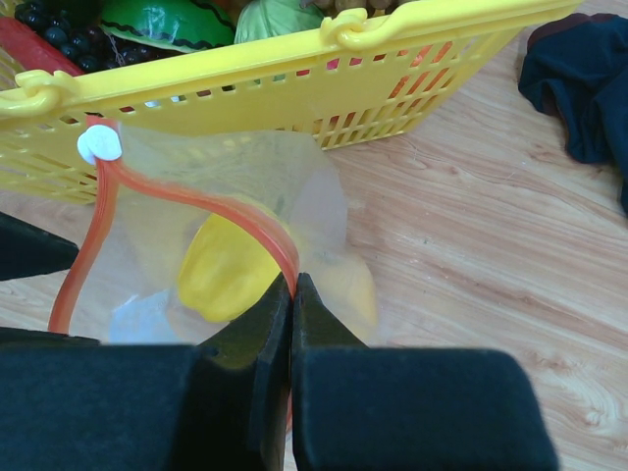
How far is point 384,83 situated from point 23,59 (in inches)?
12.60

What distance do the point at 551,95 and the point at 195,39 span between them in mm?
395

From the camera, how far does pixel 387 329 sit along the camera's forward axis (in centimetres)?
39.8

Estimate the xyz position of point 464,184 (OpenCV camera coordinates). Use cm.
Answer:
(17.3, -5.4, 42.8)

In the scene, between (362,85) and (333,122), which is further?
(333,122)

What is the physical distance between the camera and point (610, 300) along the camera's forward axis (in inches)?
16.14

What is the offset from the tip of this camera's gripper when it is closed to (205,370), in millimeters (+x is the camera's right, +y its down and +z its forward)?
(-4, -6, -111)

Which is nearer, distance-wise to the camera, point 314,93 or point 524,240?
point 314,93

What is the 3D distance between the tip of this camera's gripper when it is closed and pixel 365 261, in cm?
26.9

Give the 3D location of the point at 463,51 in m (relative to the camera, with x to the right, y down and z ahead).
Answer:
(0.102, -0.121, 0.252)

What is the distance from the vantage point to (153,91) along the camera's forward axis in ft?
0.631

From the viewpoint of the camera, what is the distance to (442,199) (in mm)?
424

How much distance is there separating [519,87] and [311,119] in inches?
11.49

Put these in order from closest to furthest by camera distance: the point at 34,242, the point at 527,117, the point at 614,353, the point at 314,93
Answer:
the point at 34,242
the point at 314,93
the point at 614,353
the point at 527,117

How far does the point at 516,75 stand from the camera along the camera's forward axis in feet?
1.486

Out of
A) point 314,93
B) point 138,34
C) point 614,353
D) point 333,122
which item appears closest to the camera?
point 314,93

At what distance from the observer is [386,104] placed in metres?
0.321

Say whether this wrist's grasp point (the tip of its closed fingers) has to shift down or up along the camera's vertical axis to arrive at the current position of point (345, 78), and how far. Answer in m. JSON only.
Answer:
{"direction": "up", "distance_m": 0.122}

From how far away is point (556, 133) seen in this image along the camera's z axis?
442 millimetres

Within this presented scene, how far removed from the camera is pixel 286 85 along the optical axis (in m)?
0.242

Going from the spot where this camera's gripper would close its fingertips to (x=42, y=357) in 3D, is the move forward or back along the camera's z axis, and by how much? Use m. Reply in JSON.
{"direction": "back", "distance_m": 0.116}

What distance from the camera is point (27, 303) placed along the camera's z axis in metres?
0.390

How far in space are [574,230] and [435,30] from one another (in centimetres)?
33.7

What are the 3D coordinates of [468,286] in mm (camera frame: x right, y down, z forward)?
(169, 57, 408)

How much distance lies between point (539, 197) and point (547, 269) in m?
0.081

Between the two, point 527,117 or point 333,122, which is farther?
point 527,117

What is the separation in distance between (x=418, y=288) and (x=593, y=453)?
0.779 feet
